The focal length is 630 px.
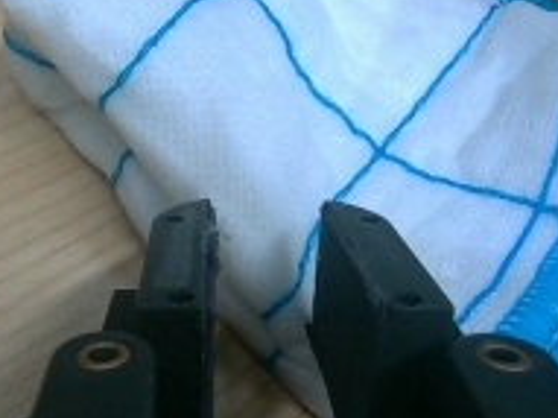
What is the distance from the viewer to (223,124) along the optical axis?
0.322 feet

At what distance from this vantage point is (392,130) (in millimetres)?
131

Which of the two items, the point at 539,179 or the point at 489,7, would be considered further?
the point at 489,7

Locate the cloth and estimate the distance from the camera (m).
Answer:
[378, 77], 0.139 m

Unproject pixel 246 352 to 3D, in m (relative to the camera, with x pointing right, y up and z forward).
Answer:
(-0.006, -0.026, 0.112)

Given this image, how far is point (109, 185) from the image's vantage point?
128 millimetres

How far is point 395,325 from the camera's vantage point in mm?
72

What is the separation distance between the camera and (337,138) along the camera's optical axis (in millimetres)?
115

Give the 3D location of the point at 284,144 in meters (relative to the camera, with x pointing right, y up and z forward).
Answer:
(0.001, 0.010, 0.104)

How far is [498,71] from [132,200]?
0.292 ft

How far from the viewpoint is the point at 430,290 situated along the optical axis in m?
0.07

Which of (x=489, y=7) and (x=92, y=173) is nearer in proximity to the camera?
(x=92, y=173)

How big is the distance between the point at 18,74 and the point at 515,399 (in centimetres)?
11.3

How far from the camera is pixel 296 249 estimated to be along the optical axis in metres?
0.10

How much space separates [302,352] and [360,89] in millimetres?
57

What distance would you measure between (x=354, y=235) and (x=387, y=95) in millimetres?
56

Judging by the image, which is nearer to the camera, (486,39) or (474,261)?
(474,261)

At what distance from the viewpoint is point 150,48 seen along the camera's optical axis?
9.8 centimetres
